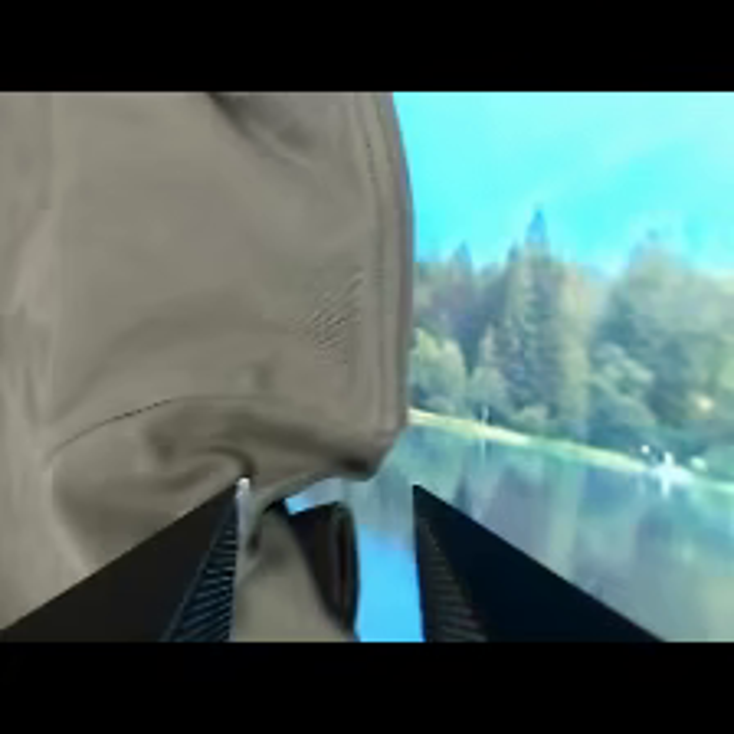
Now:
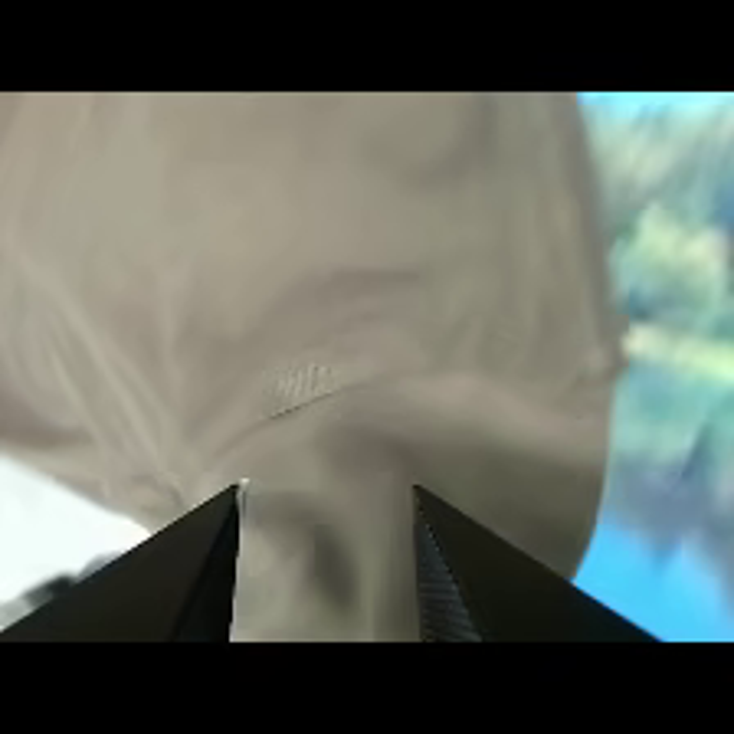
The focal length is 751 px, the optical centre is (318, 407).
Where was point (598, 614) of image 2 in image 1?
on the gripper
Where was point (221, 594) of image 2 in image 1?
on the gripper
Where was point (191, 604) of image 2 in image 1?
on the gripper
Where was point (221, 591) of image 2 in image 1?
on the gripper
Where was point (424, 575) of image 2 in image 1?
on the gripper
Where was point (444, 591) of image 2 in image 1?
on the gripper
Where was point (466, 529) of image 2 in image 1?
on the gripper
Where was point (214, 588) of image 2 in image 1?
on the gripper
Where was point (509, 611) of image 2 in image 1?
on the gripper
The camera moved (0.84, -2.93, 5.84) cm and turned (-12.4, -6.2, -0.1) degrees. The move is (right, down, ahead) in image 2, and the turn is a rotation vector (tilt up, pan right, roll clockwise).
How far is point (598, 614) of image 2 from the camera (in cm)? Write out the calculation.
Same point in image 1: it moves with the camera, so can't triangulate
Depth: about 12.9 cm
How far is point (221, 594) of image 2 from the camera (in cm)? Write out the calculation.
Same point in image 1: it moves with the camera, so can't triangulate
Depth: about 17.6 cm
